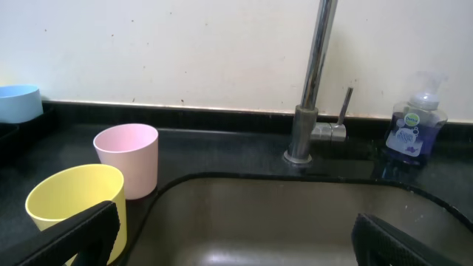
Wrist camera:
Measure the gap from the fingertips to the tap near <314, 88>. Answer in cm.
My estimate: 28.5 cm.
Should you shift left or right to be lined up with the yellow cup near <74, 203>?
Left, as far as I can tell.
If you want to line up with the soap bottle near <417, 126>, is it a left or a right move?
Right, no doubt.
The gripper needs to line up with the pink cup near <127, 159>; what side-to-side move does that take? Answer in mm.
I'd say 130 mm left.
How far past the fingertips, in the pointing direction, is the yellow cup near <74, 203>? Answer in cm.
About 8.2 cm.
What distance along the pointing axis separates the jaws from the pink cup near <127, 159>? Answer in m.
Approximately 0.132 m.
